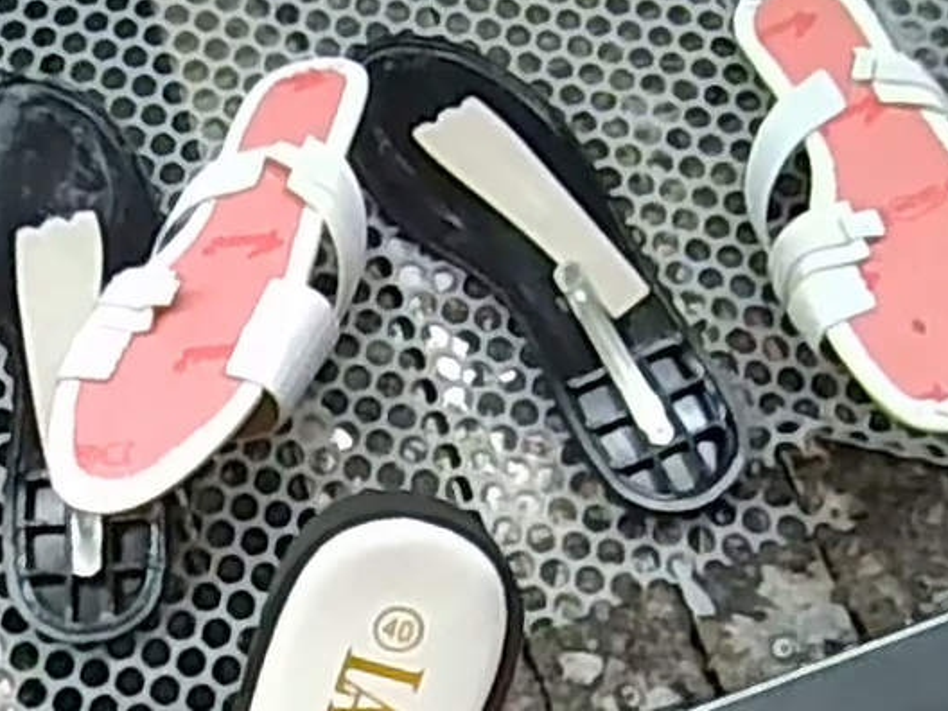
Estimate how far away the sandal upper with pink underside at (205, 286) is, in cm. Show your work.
Edges: (368, 78), (60, 498)
Actual size: about 21.1 cm
Size in the image = sqrt((368 - 60)^2 + (498 - 78)^2) = 521 px
Focal length: about 1280 px
Depth = focal length * actual size / size in the image = 1280 * 21.1 / 521 = 51.8 cm
